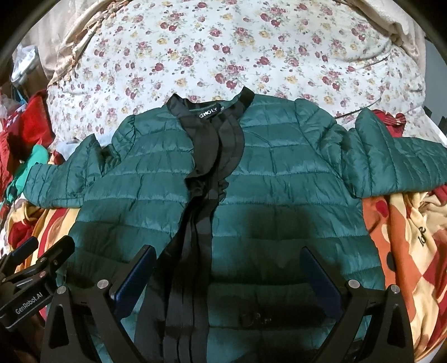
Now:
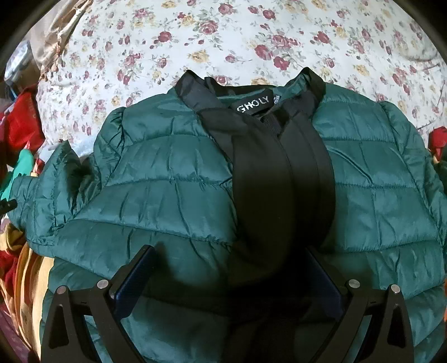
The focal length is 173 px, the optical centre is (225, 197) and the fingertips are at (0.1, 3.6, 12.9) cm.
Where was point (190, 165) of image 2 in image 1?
[174, 144]
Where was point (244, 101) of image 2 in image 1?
[203, 111]
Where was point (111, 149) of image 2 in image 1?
[126, 139]
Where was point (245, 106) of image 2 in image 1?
[203, 114]
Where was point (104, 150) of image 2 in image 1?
[121, 140]
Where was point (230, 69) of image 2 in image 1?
[200, 91]
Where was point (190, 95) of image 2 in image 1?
[175, 109]
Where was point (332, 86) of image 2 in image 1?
[259, 96]
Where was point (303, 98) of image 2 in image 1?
[236, 106]
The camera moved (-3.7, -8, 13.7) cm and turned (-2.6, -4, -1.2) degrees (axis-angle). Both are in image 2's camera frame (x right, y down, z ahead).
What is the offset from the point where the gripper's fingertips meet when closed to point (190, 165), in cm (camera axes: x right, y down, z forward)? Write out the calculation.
In image 1: (174, 144)
Lens distortion: too large to triangulate
Depth ≈ 15.0 cm
Right of the camera = (x - centre x) × depth / focal length = (190 - 225) × 15.0 / 173 = -3.0 cm
Down from the camera = (y - centre y) × depth / focal length = (165 - 197) × 15.0 / 173 = -2.8 cm
From the fingertips = (right, down, depth) - fingertips = (-3.0, -2.8, 15.0) - (0.1, 3.6, 12.9) = (-3.1, -6.4, 2.1) cm
Is that point where the fingertips would close? no
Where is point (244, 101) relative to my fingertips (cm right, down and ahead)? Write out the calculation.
In image 1: (203, 111)
Lens distortion: too large to triangulate
Depth ≈ 15.5 cm
Right of the camera ≈ 1.9 cm
Down from the camera ≈ -9.8 cm
From the fingertips = (right, down, depth) - fingertips = (1.9, -9.8, 15.5) - (0.1, 3.6, 12.9) = (1.8, -13.4, 2.6) cm
Is that point where the fingertips would close? no
